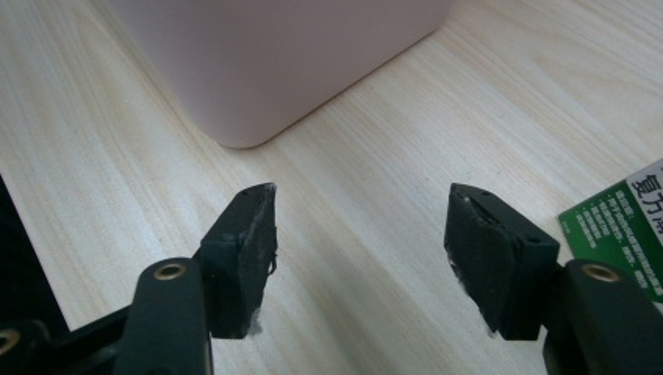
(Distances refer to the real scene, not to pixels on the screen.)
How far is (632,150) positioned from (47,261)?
257 millimetres

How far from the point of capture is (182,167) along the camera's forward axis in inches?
6.06

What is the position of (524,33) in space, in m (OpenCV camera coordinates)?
(0.104, -0.082, 0.181)

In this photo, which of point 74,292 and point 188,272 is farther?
point 74,292

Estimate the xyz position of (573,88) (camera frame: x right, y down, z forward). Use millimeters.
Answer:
(119, -49, 166)

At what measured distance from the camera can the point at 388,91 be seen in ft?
0.549

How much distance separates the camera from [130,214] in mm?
146

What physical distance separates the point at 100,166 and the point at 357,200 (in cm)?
11.9

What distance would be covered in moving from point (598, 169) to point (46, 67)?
0.277 meters

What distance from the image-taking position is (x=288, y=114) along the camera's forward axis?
0.483ft

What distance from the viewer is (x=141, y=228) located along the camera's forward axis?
0.143 m

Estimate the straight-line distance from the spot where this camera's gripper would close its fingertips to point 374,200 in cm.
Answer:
3.4

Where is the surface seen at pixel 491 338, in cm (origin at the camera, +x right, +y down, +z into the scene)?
(5.9, 5.5, 12.3)

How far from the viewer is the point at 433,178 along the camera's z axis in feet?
0.487

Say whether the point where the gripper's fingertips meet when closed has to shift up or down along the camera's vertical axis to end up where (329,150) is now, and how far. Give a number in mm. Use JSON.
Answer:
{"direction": "up", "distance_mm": 23}

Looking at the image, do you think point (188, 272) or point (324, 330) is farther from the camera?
point (324, 330)

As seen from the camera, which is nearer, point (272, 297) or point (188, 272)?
point (188, 272)

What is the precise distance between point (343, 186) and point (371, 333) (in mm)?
60

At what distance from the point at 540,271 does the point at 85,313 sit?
0.154 m

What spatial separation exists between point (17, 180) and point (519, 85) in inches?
9.49

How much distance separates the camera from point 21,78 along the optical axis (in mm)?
177

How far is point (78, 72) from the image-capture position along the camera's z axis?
17.8cm

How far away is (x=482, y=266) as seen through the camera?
81mm

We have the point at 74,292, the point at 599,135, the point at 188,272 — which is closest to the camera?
the point at 188,272

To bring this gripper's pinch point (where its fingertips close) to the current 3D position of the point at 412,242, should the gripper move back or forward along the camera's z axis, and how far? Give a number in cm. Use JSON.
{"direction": "forward", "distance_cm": 2.5}

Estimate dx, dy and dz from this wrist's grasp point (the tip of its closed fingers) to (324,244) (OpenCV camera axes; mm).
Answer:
(-11, 17, 26)

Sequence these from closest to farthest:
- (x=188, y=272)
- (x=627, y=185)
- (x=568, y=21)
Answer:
1. (x=188, y=272)
2. (x=627, y=185)
3. (x=568, y=21)
